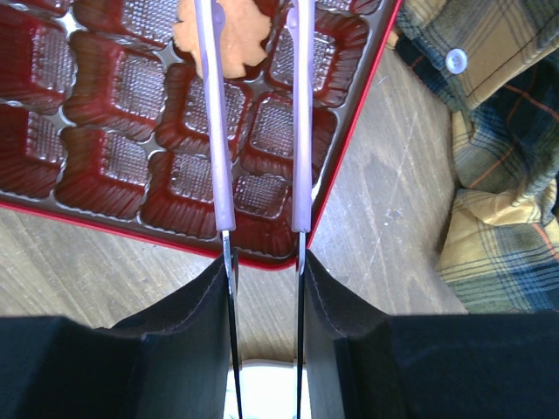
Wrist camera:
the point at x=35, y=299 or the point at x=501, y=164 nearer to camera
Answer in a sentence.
Pretty sure it's the point at x=501, y=164.
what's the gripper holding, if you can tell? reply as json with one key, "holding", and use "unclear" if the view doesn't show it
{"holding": "unclear"}
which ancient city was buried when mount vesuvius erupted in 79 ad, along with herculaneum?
pompeii
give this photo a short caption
gripper reaching over a divided tray
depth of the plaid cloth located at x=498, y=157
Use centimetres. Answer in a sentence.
It's roughly 21.4 cm from the lens.
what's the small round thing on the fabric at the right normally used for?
fastening clothes
